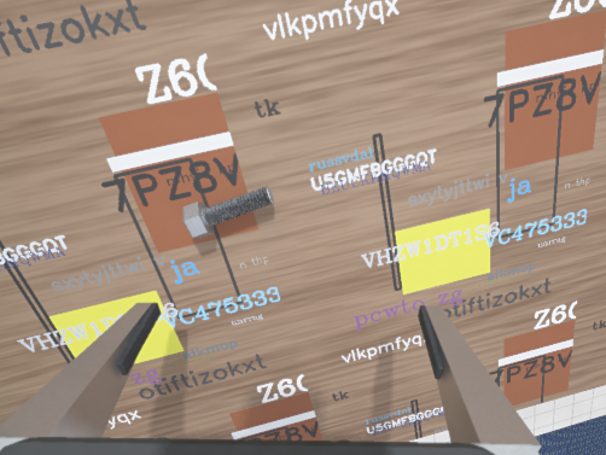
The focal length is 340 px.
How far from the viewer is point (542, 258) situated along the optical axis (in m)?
0.165

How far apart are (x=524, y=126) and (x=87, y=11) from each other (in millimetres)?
167

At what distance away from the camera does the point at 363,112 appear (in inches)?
5.14

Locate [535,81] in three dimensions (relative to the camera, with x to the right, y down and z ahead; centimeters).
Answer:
(9.5, -6.0, 13.0)

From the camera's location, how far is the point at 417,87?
0.128m

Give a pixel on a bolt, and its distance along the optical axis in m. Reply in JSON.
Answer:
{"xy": [205, 216], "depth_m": 0.133}

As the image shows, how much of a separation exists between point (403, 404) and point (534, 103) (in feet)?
0.559

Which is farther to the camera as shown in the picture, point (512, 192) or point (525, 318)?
point (525, 318)

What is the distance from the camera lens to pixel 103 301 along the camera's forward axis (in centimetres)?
15.5

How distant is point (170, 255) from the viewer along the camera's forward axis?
0.488 feet

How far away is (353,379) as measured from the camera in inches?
7.31

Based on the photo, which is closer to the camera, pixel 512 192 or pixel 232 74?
pixel 232 74

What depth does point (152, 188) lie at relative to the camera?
0.137 m

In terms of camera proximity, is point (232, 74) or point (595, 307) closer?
point (232, 74)

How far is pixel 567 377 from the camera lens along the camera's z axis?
20.0cm

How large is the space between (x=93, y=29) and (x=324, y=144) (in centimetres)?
8.5

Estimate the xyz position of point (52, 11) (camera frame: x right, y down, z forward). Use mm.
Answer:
(-79, -69, 112)

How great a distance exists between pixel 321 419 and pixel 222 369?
0.065 meters
